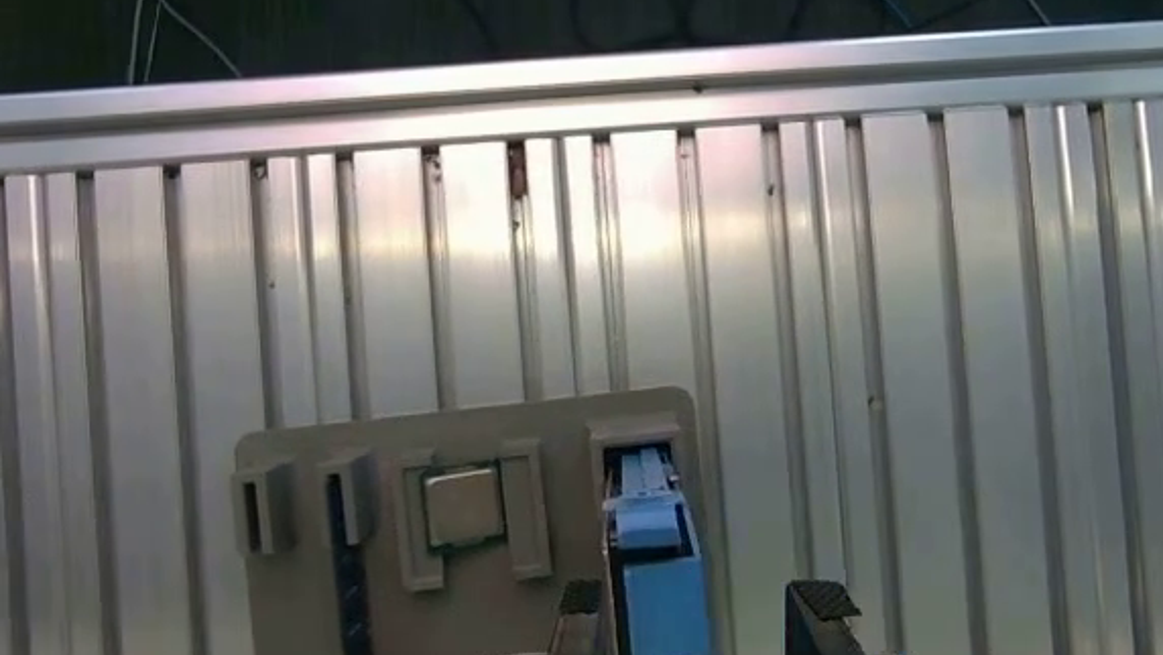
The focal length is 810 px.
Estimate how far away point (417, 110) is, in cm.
37.6
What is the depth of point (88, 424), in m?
0.364
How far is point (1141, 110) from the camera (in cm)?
38.7
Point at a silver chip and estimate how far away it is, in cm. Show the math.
Location: (464, 505)
Edges: (459, 469), (467, 546)
Apparent size = sqrt((467 - 459)^2 + (546 - 469)^2) = 77 px
True size: about 3.4 cm
Depth = focal length * true size / apparent size = 810 * 3.4 / 77 = 35.8 cm
